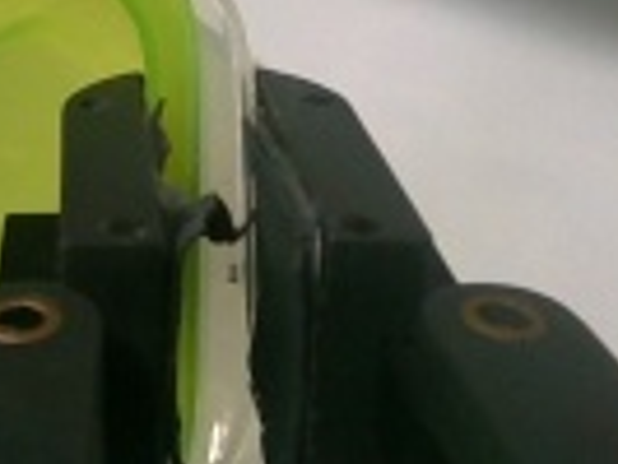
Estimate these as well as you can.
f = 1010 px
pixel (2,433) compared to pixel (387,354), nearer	pixel (2,433)
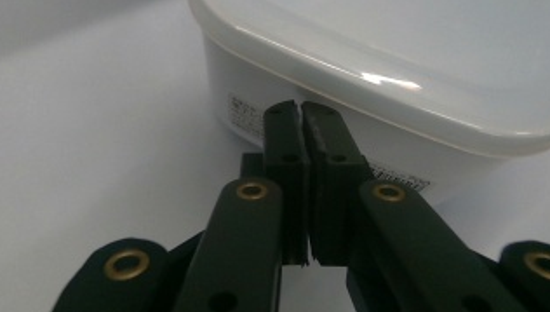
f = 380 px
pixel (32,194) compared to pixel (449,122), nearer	pixel (449,122)
